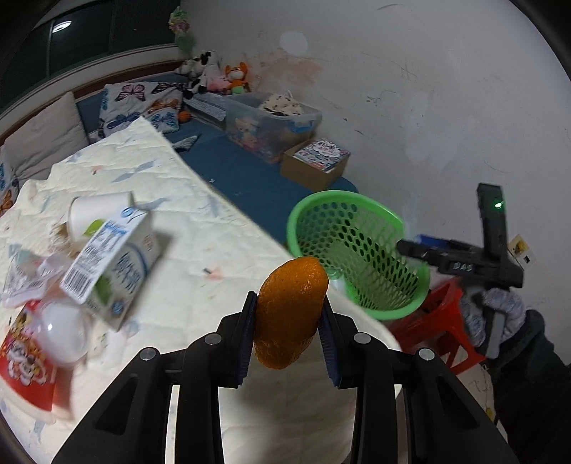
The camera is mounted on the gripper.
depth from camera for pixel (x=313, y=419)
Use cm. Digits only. 14.4
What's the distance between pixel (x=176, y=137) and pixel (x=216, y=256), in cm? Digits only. 114.3
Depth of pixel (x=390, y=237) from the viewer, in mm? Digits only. 436
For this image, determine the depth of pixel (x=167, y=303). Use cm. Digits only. 19.0
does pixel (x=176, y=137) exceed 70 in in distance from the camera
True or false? false
